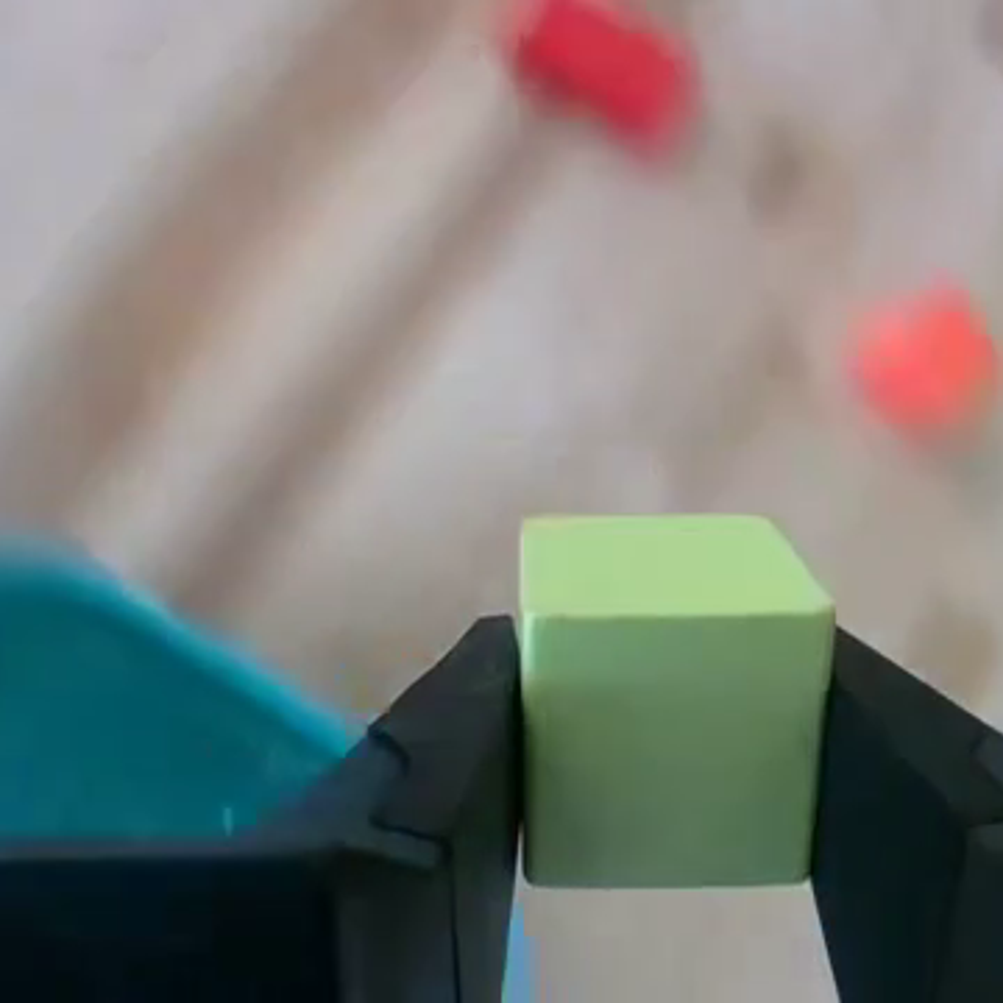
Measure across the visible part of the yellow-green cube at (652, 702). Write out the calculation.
True size ≈ 2.9 cm
Edges: (525, 702), (826, 702)
Size in the image = 826 − 525 = 301 px
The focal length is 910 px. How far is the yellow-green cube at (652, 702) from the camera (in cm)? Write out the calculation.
Depth = focal length × true size / size in the image = 910 × 2.9 / 301 = 8.8 cm
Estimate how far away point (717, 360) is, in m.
0.292
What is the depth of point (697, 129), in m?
0.302
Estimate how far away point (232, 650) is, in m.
0.245
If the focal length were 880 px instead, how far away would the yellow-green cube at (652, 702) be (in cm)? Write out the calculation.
Depth = focal length × true size / size in the image = 880 × 2.9 / 301 = 8.5 cm
